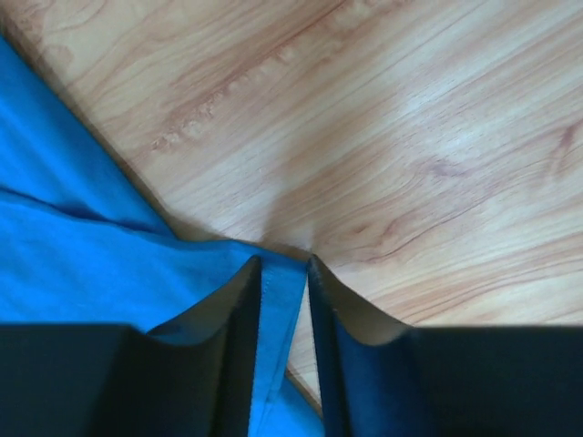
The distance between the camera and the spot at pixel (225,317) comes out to 0.083 m.
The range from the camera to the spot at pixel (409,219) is 0.134 m.
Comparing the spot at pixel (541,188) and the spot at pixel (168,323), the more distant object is the spot at pixel (541,188).
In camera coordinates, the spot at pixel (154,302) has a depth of 0.166 m.
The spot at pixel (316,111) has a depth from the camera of 0.121 m.
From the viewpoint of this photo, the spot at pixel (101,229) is 0.146 m away.
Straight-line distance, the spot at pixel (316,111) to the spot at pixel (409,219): 0.054 m.
